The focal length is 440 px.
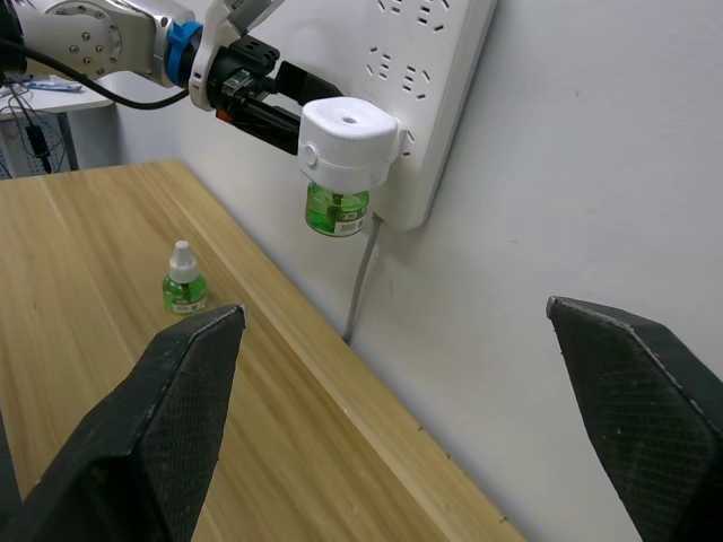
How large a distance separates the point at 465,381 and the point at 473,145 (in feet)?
0.621

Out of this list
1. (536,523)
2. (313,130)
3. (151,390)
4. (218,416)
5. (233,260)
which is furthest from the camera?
(233,260)

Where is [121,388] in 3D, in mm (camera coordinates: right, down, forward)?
(-35, 18, 65)

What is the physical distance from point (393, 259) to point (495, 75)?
17.3 centimetres

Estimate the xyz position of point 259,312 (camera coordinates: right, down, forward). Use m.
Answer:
(-0.105, 0.045, 0.475)

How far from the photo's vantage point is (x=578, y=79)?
249mm

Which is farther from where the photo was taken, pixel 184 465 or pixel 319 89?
pixel 319 89

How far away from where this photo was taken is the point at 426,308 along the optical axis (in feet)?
1.258

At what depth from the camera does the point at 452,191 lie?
0.331m

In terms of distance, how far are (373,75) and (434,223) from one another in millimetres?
119

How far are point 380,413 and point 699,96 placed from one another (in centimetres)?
32.2

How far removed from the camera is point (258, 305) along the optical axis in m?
0.484

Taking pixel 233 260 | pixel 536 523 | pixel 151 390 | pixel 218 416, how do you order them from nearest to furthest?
pixel 151 390 < pixel 218 416 < pixel 536 523 < pixel 233 260

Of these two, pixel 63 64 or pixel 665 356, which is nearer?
pixel 665 356

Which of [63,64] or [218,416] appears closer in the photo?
[218,416]

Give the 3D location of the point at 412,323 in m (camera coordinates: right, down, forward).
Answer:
(0.049, 0.048, 0.401)

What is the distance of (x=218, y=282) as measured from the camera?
1.649 ft

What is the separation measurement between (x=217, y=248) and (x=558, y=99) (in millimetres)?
418

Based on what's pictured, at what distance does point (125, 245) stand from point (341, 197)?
35.3cm

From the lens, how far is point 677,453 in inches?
2.49

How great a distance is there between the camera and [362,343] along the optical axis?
0.463m

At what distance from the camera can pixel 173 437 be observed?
65 mm

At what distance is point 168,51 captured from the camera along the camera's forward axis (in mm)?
336
